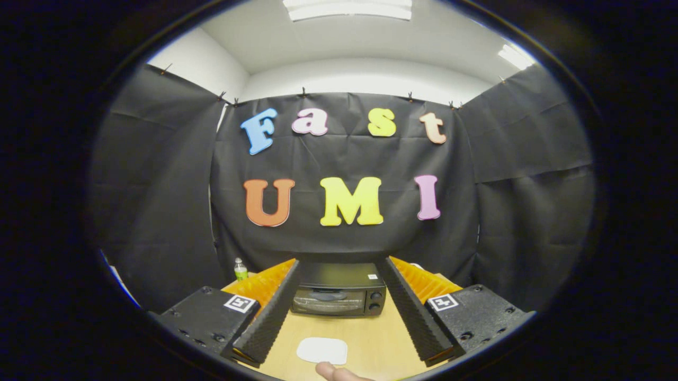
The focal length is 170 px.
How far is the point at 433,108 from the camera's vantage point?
1.126 meters

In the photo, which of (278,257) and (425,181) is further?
(425,181)

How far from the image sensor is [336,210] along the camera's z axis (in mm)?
961

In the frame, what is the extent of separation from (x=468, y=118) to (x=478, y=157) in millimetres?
416

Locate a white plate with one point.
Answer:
[322,350]

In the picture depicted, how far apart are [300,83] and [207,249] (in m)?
1.639

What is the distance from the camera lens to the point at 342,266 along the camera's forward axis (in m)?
0.666

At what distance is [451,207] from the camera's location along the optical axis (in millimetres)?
983

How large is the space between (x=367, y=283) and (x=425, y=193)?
727mm

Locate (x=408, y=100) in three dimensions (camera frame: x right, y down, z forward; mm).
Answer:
(537, -910, 1139)

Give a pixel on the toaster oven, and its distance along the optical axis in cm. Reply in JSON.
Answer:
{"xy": [339, 296], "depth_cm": 46.4}

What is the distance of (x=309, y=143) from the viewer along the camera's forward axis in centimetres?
103.5

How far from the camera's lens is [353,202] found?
976 millimetres

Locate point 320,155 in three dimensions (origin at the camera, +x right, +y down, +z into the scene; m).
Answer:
(-0.138, -0.296, 1.028)

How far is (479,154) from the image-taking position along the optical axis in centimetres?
95.2

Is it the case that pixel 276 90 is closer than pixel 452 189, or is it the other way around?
pixel 452 189

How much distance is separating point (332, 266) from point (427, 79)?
2.039 m

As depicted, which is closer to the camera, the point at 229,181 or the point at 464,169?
the point at 229,181

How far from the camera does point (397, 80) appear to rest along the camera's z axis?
47.22 inches
